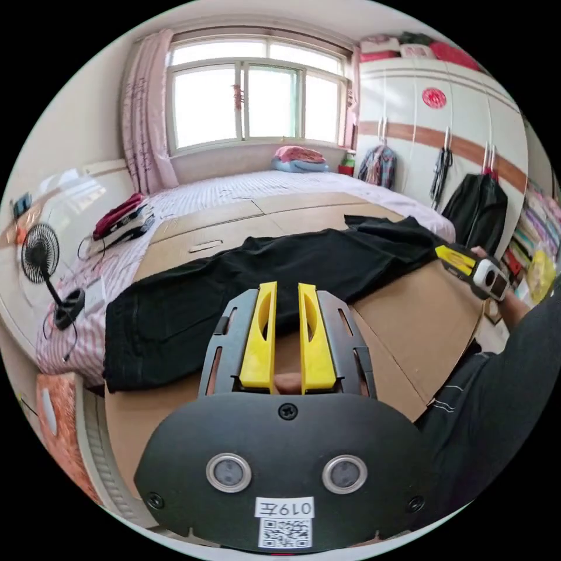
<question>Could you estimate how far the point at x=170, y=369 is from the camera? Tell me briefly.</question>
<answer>The depth of the point at x=170, y=369 is 0.21m.</answer>
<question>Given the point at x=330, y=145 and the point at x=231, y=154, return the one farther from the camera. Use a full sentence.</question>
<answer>Between the point at x=330, y=145 and the point at x=231, y=154, the object deeper in the scene is the point at x=330, y=145.</answer>
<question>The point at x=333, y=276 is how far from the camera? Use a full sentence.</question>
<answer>The z-distance from the camera to the point at x=333, y=276 is 0.39m.</answer>
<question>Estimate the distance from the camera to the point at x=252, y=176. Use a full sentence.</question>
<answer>In this image, the depth of the point at x=252, y=176 is roughly 1.73m.</answer>
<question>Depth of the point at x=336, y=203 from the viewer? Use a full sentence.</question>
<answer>Looking through the camera, the point at x=336, y=203 is about 0.85m away.</answer>
